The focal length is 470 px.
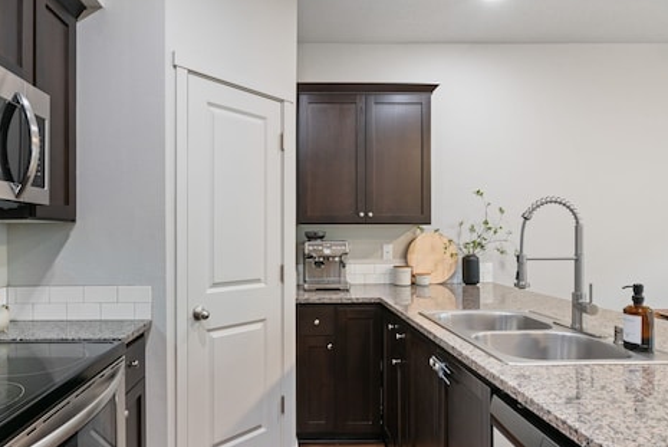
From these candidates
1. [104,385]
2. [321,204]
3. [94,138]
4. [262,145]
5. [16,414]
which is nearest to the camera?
[16,414]

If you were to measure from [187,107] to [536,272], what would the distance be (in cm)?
294

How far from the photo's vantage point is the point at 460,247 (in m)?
3.70

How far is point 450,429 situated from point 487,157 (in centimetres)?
256

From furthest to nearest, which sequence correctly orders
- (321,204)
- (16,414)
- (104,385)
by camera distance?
(321,204)
(104,385)
(16,414)

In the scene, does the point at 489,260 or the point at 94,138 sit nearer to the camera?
the point at 94,138

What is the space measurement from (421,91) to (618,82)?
1685 mm

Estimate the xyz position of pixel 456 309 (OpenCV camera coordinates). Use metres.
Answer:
(0.61, 0.44, 2.41)

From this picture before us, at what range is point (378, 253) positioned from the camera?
3.62m

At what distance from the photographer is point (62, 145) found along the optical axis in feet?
6.17

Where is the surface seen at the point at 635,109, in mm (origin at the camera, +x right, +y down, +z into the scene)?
(2324, -870, 3902)

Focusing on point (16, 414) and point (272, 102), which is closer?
point (16, 414)

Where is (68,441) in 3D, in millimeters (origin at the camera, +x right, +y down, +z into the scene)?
(-719, 591, 1174)

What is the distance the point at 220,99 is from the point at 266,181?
0.48 metres

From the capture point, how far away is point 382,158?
3332 millimetres

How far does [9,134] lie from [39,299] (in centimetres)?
90

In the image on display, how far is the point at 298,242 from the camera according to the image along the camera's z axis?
3.53 metres

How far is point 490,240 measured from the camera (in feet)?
12.3

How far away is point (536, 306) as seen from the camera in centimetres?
250

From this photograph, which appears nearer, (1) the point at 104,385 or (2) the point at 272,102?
(1) the point at 104,385

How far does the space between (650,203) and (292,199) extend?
2.96 metres

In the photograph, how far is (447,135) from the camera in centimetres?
376

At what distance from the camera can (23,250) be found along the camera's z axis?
197 centimetres
